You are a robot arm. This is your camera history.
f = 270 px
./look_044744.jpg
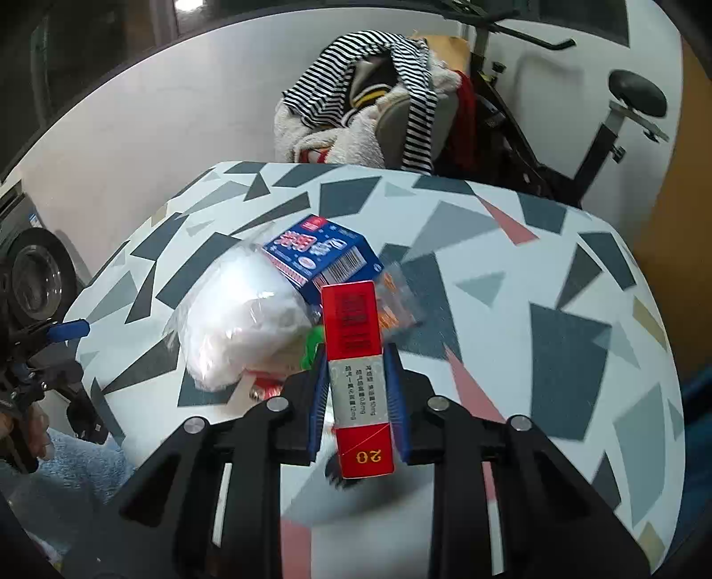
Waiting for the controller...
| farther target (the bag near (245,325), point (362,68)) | point (362,68) |
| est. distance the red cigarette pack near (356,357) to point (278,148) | 97.2 centimeters |
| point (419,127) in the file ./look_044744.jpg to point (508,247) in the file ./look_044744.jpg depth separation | 28.2 centimeters |
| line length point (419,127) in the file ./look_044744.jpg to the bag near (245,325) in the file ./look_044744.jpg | 63.6 centimeters |
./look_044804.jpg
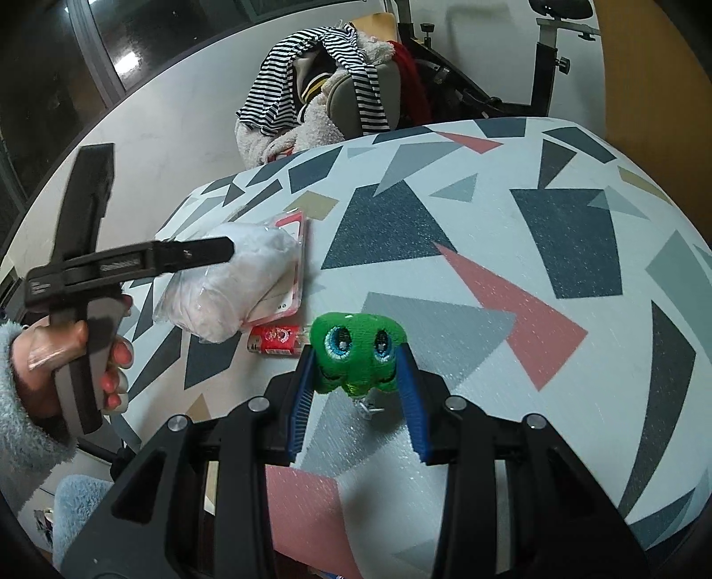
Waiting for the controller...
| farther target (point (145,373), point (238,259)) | point (145,373) |
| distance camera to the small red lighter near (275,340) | 19.5 centimeters |
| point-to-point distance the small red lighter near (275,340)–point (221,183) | 56.2 centimeters |
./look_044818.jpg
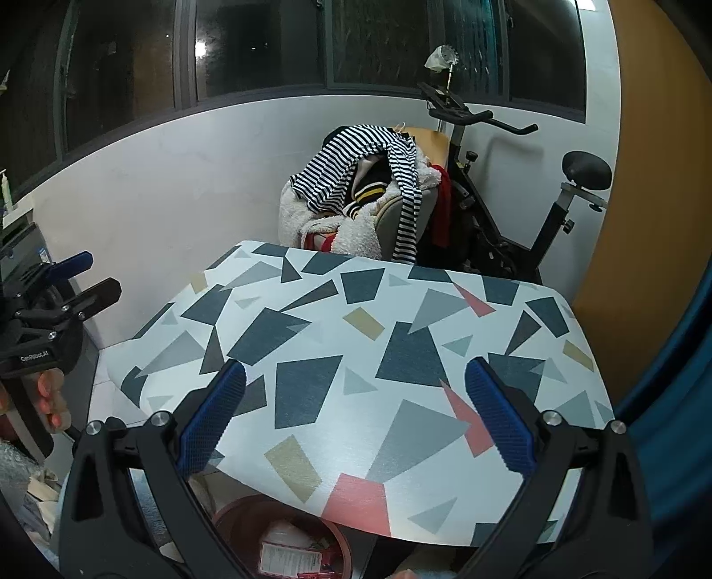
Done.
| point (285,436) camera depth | 33.0 centimeters |
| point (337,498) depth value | 25.7 centimeters |
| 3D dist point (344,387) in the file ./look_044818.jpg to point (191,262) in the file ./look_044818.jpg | 111.7 centimeters |
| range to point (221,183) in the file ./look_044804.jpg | 58.9 centimeters |
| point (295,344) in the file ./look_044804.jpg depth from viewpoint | 18.8 centimeters |
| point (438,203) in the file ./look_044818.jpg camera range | 98.4 centimeters |
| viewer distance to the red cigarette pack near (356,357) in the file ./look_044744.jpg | 11.0 centimeters |
